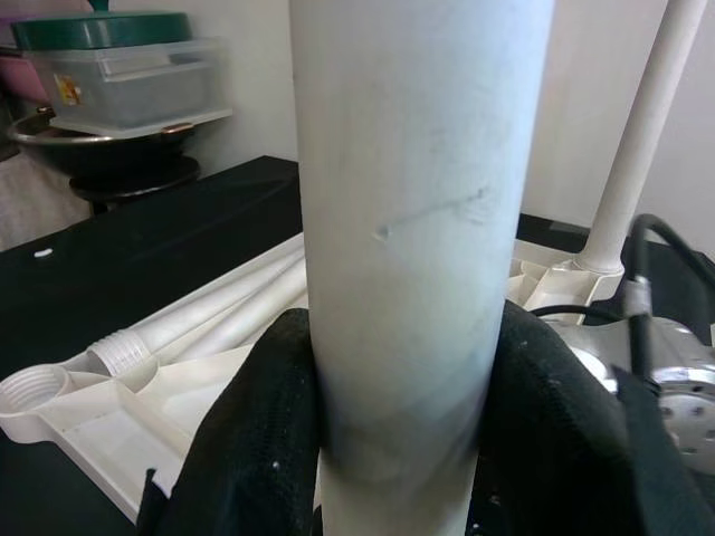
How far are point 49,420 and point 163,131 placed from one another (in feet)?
1.993

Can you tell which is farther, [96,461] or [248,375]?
[96,461]

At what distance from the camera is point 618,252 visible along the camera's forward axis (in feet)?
1.700

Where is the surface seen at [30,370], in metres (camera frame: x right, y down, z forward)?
(-0.253, 0.077, 0.347)

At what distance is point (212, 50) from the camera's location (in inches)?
34.10

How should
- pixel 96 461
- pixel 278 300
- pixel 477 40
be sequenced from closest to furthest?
1. pixel 477 40
2. pixel 96 461
3. pixel 278 300

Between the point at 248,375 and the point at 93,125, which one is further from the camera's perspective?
the point at 93,125

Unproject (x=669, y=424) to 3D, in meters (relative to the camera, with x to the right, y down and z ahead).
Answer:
(0.147, 0.075, 0.219)

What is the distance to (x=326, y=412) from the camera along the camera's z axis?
0.076 m

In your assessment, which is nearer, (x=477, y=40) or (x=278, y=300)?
(x=477, y=40)

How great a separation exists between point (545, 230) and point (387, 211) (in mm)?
642

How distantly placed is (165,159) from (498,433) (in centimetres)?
94.3

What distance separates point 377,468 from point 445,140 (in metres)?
0.053

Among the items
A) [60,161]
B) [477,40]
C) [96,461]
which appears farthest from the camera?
[60,161]

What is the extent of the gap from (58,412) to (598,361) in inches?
14.02

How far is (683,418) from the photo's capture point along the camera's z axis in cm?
21.7

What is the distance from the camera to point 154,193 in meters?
0.829

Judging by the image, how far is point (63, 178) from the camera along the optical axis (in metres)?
0.824

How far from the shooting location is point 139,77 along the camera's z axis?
0.770 m

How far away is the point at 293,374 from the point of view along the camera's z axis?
0.068m

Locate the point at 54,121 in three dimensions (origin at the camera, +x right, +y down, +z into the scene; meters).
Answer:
(-0.539, -0.259, 0.793)

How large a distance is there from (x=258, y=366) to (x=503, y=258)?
0.039 meters

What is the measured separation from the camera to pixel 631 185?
19.24 inches
